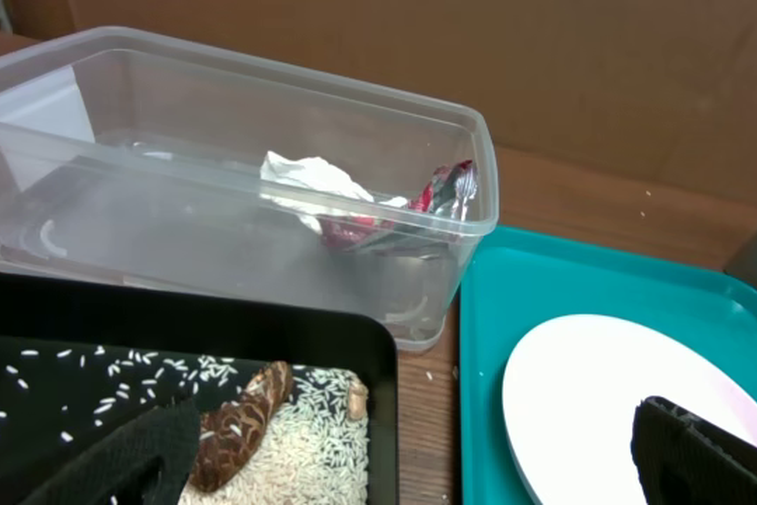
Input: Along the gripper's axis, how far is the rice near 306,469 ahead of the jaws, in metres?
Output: 0.084 m
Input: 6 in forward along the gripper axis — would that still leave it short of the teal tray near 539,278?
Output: yep
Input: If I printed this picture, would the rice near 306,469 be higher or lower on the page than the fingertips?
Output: lower
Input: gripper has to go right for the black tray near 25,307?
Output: nope
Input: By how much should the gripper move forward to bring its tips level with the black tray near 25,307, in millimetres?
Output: 130 mm
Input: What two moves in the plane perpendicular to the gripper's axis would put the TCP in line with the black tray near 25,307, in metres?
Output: left by 0.207 m, down by 0.059 m
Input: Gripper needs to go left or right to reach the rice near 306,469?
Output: left
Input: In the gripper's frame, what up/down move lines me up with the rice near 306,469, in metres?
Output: down by 0.123 m
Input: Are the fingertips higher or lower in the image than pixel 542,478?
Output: higher
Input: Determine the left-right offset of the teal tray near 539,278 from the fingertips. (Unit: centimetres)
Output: right by 10.5 cm
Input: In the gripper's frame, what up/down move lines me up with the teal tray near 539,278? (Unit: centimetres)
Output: down by 12.0 cm
